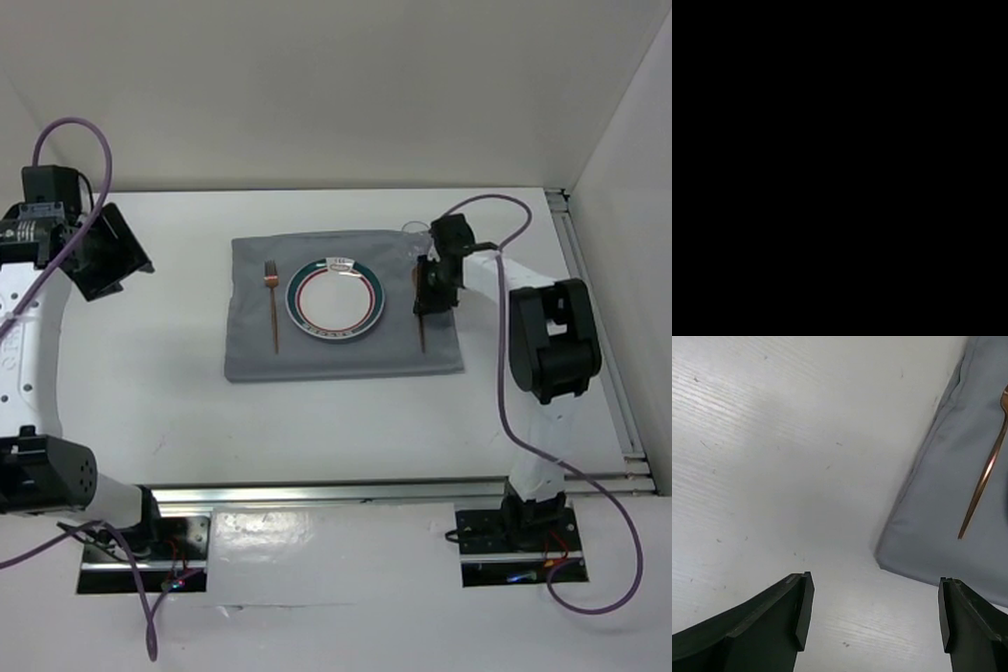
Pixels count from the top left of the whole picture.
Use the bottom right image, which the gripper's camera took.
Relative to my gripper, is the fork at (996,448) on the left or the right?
Right for the fork at (996,448).
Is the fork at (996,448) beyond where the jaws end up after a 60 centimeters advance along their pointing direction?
No
